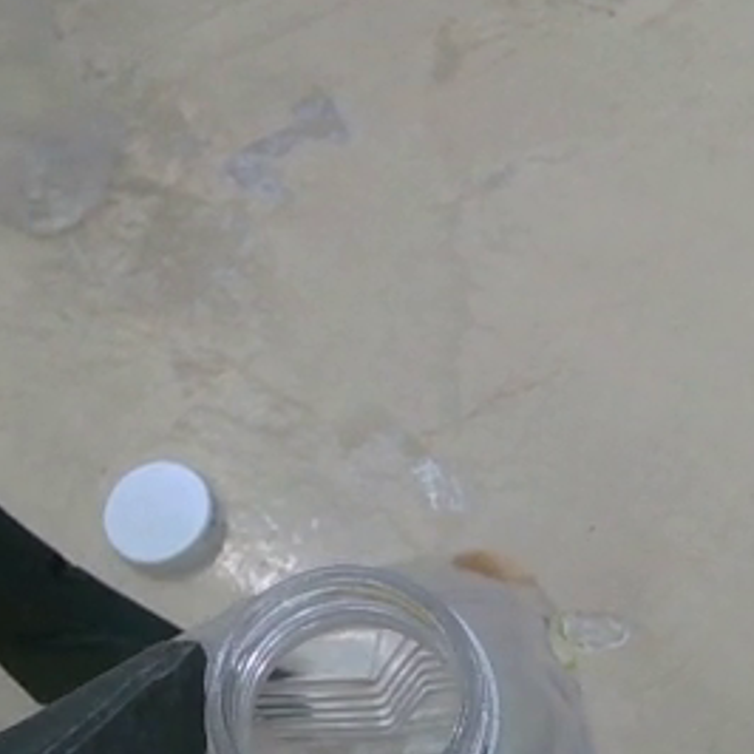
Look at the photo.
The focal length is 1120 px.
Width-wise, the white cap at pixel (162, 528) comes in at 4 centimetres.
The range from the camera to the white cap at pixel (162, 528) is 39 centimetres.
